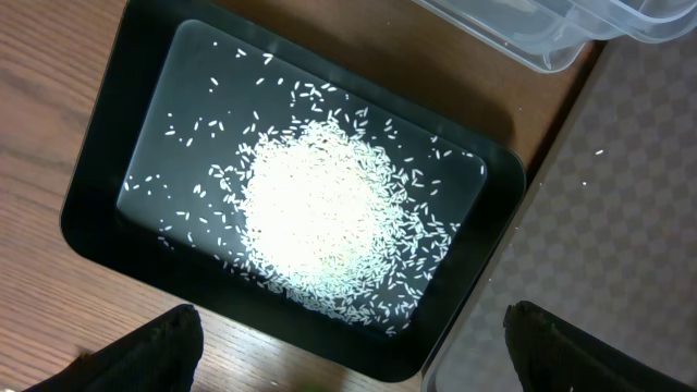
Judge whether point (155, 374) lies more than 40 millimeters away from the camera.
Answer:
Yes.
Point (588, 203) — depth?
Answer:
I'd estimate 267 millimeters.
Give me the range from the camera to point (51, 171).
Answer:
I'd estimate 268 millimeters.
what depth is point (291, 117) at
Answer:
About 255 millimeters from the camera.
